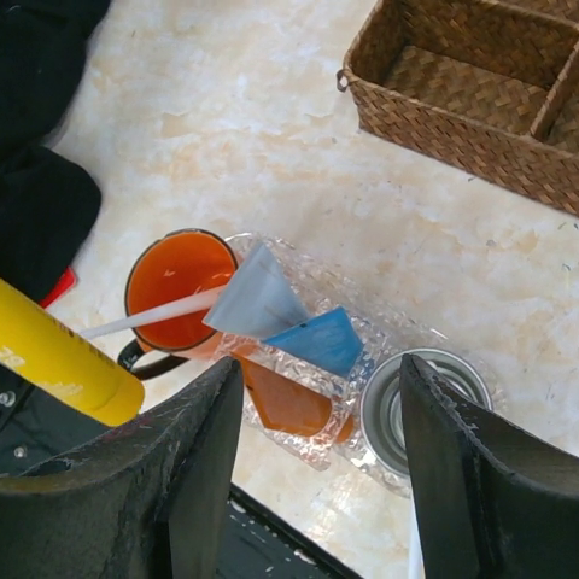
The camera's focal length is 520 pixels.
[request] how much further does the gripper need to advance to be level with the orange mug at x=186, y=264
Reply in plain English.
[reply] Counting only the direction the gripper points, the orange mug at x=186, y=264 is ahead of the jaw tips by 193 mm.
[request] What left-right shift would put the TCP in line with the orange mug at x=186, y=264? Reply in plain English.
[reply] I need to move sideways to line up with the orange mug at x=186, y=264, and the move is 108 mm left.
